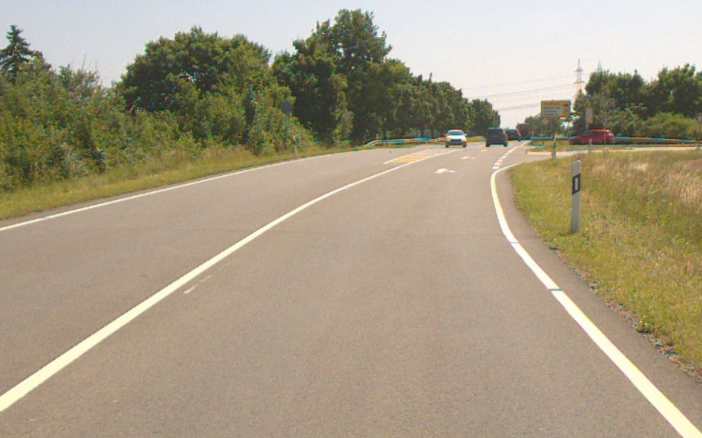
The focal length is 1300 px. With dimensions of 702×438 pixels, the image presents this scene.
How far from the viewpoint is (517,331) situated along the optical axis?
998 cm

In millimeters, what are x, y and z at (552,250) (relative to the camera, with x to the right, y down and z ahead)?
(2592, 383, 16666)

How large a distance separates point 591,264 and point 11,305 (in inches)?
262

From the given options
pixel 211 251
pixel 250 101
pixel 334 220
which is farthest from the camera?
pixel 250 101

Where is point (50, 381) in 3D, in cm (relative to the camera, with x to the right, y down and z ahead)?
(-180, 92, 796)

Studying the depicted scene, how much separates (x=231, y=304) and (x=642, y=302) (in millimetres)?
3689

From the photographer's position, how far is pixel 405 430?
6661 mm

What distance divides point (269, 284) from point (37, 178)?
2323 centimetres

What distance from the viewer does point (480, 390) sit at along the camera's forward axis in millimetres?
7717

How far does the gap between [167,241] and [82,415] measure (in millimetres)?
10445

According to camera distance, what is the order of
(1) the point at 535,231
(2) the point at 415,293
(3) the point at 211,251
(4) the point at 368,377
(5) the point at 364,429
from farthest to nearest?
(1) the point at 535,231, (3) the point at 211,251, (2) the point at 415,293, (4) the point at 368,377, (5) the point at 364,429

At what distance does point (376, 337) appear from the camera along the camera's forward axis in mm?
9592

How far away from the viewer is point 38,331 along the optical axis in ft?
32.5

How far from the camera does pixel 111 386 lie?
7833 mm

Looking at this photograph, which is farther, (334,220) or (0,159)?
(0,159)

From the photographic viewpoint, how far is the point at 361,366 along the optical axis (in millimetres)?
8462

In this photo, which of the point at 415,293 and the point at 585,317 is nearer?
the point at 585,317

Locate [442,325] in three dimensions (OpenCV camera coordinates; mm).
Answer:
(723, 790, 10244)

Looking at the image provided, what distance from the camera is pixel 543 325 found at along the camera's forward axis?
1022 cm

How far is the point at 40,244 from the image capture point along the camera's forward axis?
1673cm

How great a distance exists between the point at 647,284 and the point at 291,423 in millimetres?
7158

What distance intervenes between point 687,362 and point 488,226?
1156cm

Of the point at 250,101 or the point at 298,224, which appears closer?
the point at 298,224
